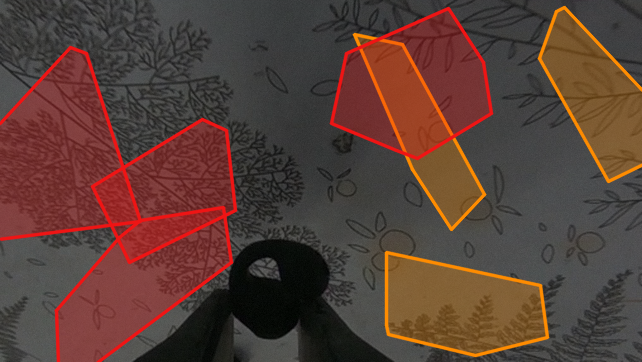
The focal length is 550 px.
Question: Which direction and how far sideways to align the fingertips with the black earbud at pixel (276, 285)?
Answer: Right 3mm

